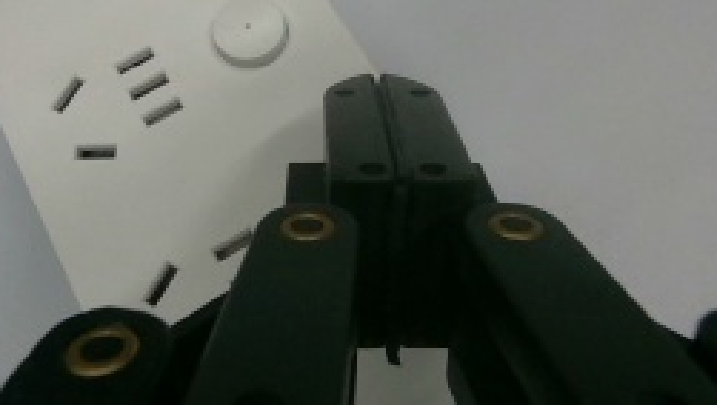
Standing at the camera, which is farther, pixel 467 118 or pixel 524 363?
pixel 467 118

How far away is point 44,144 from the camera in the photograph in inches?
4.57

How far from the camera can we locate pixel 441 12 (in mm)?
155

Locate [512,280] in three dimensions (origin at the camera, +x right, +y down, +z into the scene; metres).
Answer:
(0.016, 0.008, 0.067)

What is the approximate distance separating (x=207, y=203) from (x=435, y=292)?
48 millimetres

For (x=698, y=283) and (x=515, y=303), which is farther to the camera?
(x=698, y=283)

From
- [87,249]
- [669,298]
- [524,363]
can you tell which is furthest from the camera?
[669,298]

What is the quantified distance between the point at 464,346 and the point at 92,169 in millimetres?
76

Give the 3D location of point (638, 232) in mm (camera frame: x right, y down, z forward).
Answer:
(62, 6, 140)

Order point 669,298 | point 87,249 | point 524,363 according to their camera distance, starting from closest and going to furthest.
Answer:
1. point 524,363
2. point 87,249
3. point 669,298

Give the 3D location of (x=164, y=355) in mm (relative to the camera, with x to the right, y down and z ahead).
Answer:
(-19, 15, 60)

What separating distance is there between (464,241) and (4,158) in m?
0.12

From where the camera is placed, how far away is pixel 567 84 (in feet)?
0.49

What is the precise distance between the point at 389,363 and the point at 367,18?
0.09m

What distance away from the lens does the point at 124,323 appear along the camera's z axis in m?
0.06

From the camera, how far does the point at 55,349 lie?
60 millimetres

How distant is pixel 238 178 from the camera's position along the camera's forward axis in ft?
0.37

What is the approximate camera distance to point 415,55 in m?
0.15

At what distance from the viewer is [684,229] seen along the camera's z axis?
0.459 ft

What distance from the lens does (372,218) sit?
0.271 ft

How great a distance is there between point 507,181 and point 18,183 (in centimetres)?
11.6

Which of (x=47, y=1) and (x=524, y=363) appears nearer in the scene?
(x=524, y=363)
